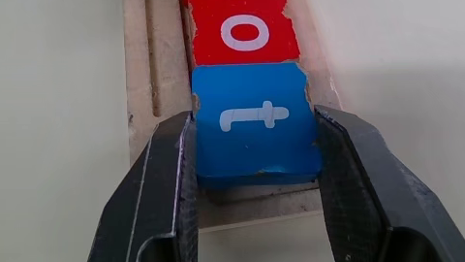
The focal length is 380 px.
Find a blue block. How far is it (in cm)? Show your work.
Position in the image: (256, 123)
Edge pixels: (197, 127), (315, 121)
Size in pixels = √((315 - 197)² + (127 - 121)²) = 118 px
Actual size ≈ 2.9 cm
Distance from the camera = focal length × actual size / size in pixels = 380 × 2.9 / 118 = 9.3 cm
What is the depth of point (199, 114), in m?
0.095
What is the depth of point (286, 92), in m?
0.098
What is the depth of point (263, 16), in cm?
10.9
